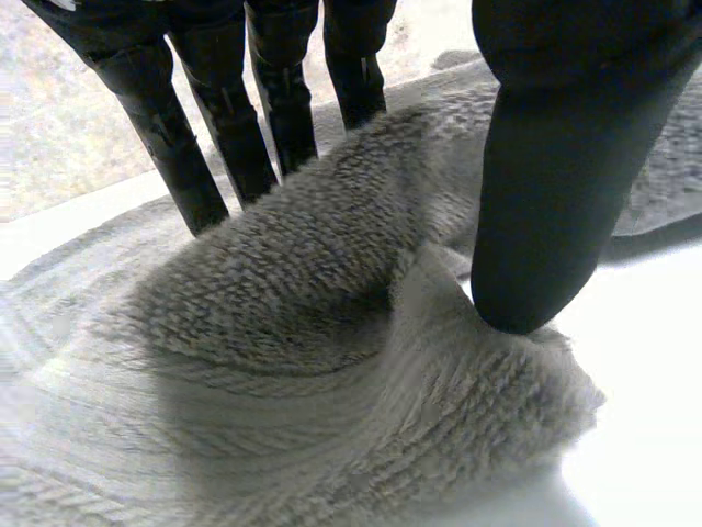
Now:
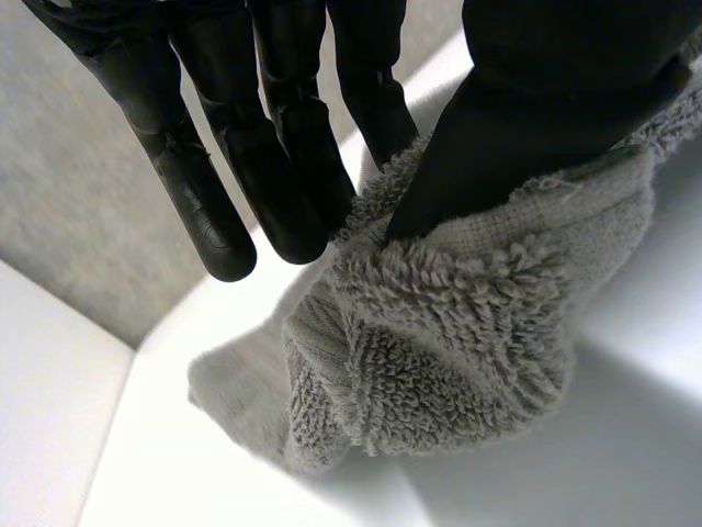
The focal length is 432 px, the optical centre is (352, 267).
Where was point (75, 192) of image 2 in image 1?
out of view
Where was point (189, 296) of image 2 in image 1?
[8, 225]
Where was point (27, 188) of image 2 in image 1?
out of view
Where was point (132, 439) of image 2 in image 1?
out of view
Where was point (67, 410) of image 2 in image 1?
out of view
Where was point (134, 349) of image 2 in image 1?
out of view
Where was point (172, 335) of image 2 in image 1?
out of view
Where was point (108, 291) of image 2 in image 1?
out of view
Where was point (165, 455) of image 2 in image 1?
out of view
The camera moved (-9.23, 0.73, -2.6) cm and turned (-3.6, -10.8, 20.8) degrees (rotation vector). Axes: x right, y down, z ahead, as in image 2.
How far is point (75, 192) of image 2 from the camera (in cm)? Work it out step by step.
In image 1: out of view, so can't triangulate
Estimated depth ≈ 62.4 cm
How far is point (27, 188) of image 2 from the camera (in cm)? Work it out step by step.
In image 1: out of view, so can't triangulate
Estimated depth ≈ 60.6 cm
